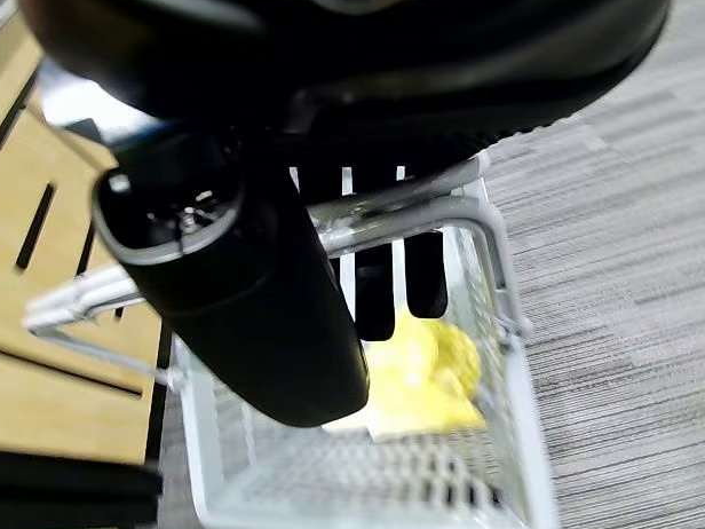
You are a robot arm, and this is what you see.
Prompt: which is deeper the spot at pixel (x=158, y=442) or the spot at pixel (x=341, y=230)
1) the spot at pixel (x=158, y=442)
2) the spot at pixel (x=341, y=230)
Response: 1

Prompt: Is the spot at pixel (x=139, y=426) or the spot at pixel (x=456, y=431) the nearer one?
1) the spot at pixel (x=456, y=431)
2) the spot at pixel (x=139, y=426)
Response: 1

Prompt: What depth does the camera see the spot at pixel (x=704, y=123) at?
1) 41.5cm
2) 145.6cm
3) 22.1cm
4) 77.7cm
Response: 4

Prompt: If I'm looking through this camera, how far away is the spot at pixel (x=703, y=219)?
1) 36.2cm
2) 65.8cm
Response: 2

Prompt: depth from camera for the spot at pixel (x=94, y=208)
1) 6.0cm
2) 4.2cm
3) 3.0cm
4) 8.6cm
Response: 1

